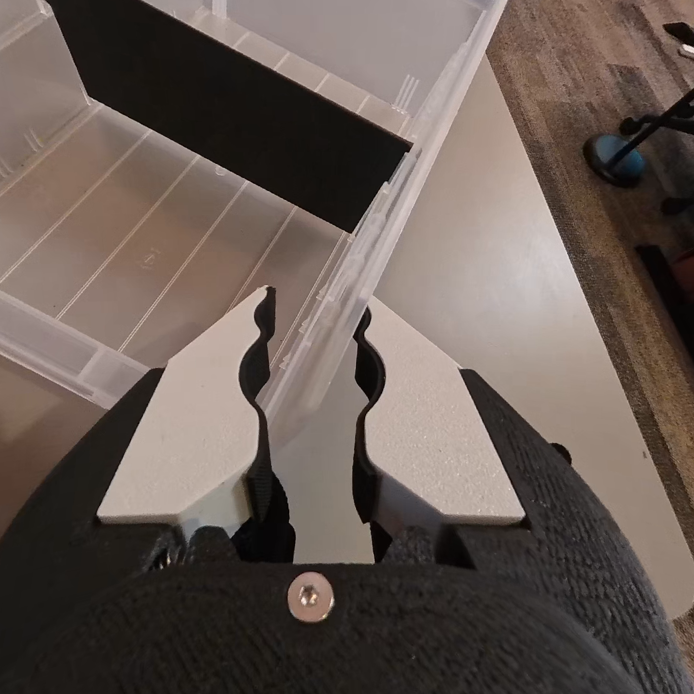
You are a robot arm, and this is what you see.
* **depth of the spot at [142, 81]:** 18.3 centimeters
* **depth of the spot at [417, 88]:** 26.5 centimeters
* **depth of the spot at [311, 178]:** 19.9 centimeters
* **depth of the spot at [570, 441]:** 23.9 centimeters
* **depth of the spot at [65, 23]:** 16.9 centimeters
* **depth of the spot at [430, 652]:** 4.8 centimeters
